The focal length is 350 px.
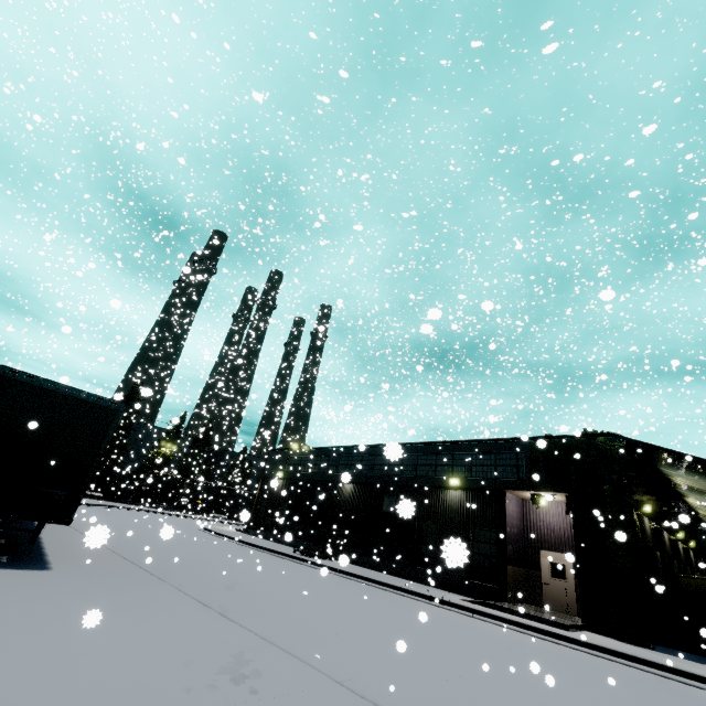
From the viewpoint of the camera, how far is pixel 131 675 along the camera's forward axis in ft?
12.8

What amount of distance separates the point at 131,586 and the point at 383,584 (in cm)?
1286

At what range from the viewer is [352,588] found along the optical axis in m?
15.1

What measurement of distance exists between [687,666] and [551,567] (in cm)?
688

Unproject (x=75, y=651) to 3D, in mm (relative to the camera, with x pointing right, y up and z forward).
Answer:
(-3310, -3560, 4211)

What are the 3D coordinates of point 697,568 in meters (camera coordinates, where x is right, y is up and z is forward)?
(26.05, -16.29, 26.67)

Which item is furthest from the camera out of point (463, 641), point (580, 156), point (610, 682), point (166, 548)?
point (166, 548)

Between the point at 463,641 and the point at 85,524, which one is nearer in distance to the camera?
the point at 463,641

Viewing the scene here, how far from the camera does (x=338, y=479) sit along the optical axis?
2772cm

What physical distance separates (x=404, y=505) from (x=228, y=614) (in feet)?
20.2

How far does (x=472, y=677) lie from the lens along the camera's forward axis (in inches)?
272

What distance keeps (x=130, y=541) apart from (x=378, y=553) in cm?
1389

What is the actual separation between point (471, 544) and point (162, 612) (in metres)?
16.8

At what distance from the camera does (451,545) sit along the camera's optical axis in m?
2.29

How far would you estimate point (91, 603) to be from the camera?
5.97 meters

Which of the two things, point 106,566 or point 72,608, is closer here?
point 72,608

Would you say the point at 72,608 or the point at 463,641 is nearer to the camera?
the point at 72,608

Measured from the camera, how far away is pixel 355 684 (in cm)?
475

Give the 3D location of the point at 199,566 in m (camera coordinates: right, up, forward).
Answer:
(-5.77, -8.00, 13.23)

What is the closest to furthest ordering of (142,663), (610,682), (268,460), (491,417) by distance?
(142,663), (610,682), (491,417), (268,460)

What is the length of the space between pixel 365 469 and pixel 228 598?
17.6 meters

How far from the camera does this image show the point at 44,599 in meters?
5.74

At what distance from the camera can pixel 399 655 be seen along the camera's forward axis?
740cm
